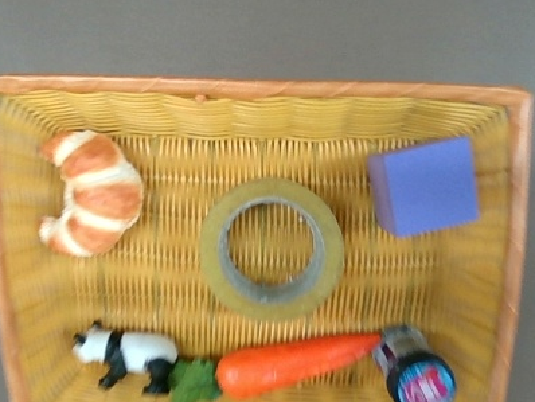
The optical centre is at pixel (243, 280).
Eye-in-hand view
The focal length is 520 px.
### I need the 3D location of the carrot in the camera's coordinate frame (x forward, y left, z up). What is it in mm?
442, -5, -78

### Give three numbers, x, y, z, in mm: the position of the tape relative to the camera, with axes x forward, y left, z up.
410, -37, -16

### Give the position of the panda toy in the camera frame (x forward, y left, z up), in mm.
439, 78, -62

